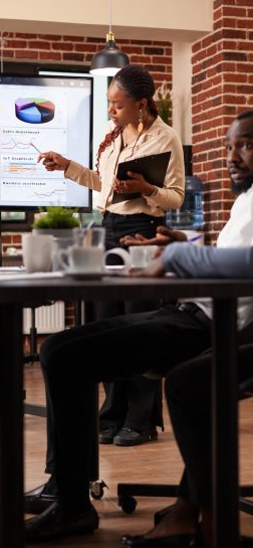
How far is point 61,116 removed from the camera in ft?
12.2

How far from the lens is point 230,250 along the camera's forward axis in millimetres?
1701

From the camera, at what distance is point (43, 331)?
23.7 feet

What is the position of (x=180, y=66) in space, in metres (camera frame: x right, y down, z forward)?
(0.46, -1.77, 7.63)

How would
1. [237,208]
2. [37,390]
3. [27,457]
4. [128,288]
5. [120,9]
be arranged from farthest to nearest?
[120,9], [37,390], [27,457], [237,208], [128,288]

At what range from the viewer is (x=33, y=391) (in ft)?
16.4

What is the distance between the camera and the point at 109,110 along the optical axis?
347 centimetres

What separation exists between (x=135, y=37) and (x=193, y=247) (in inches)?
214

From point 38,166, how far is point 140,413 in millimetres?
1101

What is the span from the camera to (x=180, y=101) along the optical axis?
7.60m

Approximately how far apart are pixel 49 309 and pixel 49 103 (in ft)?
12.0

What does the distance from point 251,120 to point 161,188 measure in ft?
4.08

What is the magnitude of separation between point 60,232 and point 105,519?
0.93 meters

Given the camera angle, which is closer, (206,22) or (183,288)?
(183,288)

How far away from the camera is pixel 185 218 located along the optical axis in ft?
22.2

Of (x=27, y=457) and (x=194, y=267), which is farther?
(x=27, y=457)

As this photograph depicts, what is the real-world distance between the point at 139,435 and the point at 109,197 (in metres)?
0.96

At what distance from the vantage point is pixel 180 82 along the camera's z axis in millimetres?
7610

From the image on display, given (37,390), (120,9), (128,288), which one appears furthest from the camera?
(120,9)

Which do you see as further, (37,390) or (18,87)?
(37,390)

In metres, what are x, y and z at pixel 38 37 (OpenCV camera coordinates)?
(-0.73, -1.96, 7.41)

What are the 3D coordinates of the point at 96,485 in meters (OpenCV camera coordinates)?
(-0.09, 0.64, 2.68)

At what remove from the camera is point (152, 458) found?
3292 millimetres
